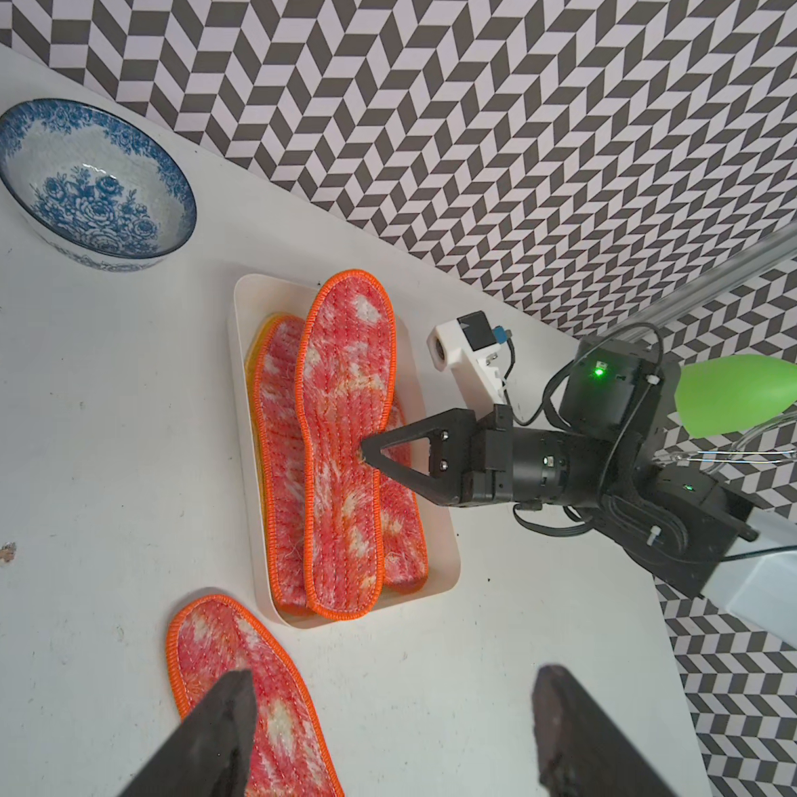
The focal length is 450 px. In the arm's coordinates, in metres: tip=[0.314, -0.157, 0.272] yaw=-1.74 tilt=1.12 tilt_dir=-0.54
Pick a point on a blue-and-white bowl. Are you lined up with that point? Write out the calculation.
Blue-and-white bowl: at (94, 187)
Spot straight below the gripper: (107, 685)
Offset right in the picture ≈ -0.100 m
Offset up in the picture ≈ 0.331 m
Picture right, in the arm's axes = (cos(yaw), sin(yaw)) = (cos(-1.74), sin(-1.74)) = (-0.168, -0.986)
Picture up, in the arm's axes = (-sin(yaw), cos(yaw)) = (0.986, -0.168)
Move = offset right * picture right + offset up * picture up = -0.100 * (-0.168, -0.986) + 0.331 * (0.986, -0.168) = (0.343, 0.043) m
Goal = tip + move = (0.314, -0.157) + (0.343, 0.043) = (0.657, -0.114) m
Length of the move = sqrt(0.343^2 + 0.043^2) = 0.346 m
Lined up (within 0.02 m)? 0.346 >= 0.02, so no
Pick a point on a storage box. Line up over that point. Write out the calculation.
Storage box: at (242, 419)
Spot straight below the gripper: (107, 685)
Offset right in the picture ≈ 0.052 m
Offset up in the picture ≈ 0.180 m
Picture right, in the arm's axes = (cos(yaw), sin(yaw)) = (cos(-1.74), sin(-1.74)) = (-0.168, -0.986)
Picture up, in the arm's axes = (-sin(yaw), cos(yaw)) = (0.986, -0.168)
Move = offset right * picture right + offset up * picture up = 0.052 * (-0.168, -0.986) + 0.180 * (0.986, -0.168) = (0.169, -0.082) m
Goal = tip + move = (0.314, -0.157) + (0.169, -0.082) = (0.483, -0.239) m
Length of the move = sqrt(0.169^2 + (-0.082)^2) = 0.188 m
Lined up before moving (within 0.02 m)? 0.188 >= 0.02, so no
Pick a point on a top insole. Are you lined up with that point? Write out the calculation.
Top insole: at (344, 442)
Spot straight below the gripper: (107, 685)
Offset right in the picture ≈ 0.119 m
Offset up in the picture ≈ 0.159 m
Picture right, in the arm's axes = (cos(yaw), sin(yaw)) = (cos(-1.74), sin(-1.74)) = (-0.168, -0.986)
Picture up, in the arm's axes = (-sin(yaw), cos(yaw)) = (0.986, -0.168)
Move = offset right * picture right + offset up * picture up = 0.119 * (-0.168, -0.986) + 0.159 * (0.986, -0.168) = (0.137, -0.144) m
Goal = tip + move = (0.314, -0.157) + (0.137, -0.144) = (0.451, -0.301) m
Length of the move = sqrt(0.137^2 + (-0.144)^2) = 0.199 m
Lined up (within 0.02 m)? 0.199 >= 0.02, so no
